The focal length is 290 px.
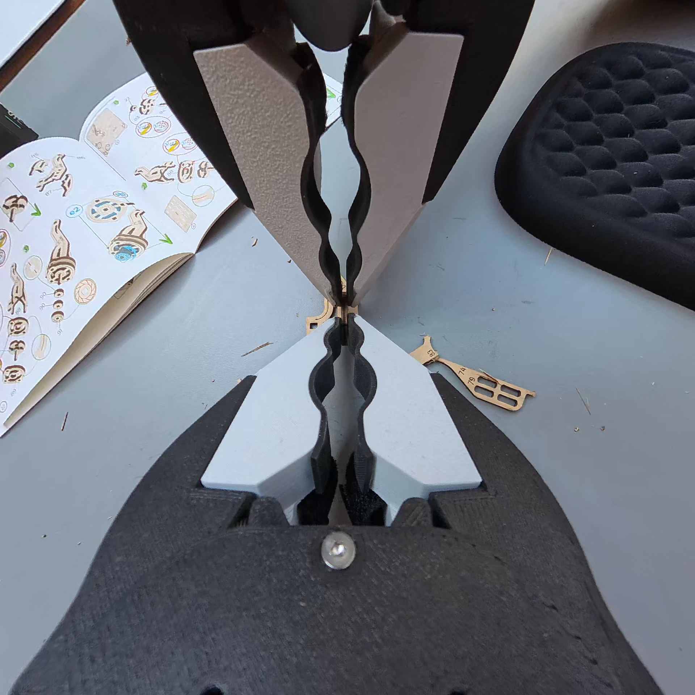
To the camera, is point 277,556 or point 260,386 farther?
point 260,386

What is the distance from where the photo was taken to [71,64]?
0.234 m

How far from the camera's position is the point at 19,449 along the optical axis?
165mm

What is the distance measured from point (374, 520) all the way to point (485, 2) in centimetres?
17.3

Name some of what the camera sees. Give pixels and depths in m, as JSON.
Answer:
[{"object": "grey table", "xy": [470, 286], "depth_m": 0.159}, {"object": "open instruction booklet", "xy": [94, 225], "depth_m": 0.175}]

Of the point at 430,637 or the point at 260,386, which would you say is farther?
the point at 260,386

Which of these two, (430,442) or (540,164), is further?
(540,164)

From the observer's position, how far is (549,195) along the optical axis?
0.482 feet

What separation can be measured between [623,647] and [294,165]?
0.405 ft

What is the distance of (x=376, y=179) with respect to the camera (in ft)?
0.305

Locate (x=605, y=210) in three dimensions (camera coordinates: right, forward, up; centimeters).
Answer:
(12.4, 14.0, 6.6)

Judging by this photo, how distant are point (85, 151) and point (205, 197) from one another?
0.351 ft

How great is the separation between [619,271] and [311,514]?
196 mm

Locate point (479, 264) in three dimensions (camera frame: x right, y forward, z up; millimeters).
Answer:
(72, 161, 46)

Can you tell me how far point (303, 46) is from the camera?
0.264 feet

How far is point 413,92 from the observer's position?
0.075 metres

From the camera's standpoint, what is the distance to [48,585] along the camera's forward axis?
14.7 cm

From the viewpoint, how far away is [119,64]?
0.228 m
